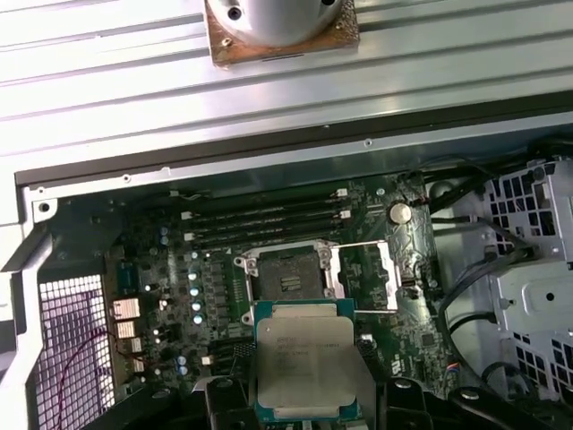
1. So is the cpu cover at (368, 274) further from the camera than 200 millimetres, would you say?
Yes.
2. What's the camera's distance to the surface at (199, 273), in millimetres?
It's about 342 millimetres away.
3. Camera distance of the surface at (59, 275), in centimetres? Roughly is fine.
Around 25 centimetres.
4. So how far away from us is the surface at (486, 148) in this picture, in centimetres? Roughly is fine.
30 centimetres or so.
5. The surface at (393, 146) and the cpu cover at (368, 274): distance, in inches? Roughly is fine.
I get 7 inches.
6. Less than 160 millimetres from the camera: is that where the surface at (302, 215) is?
No.
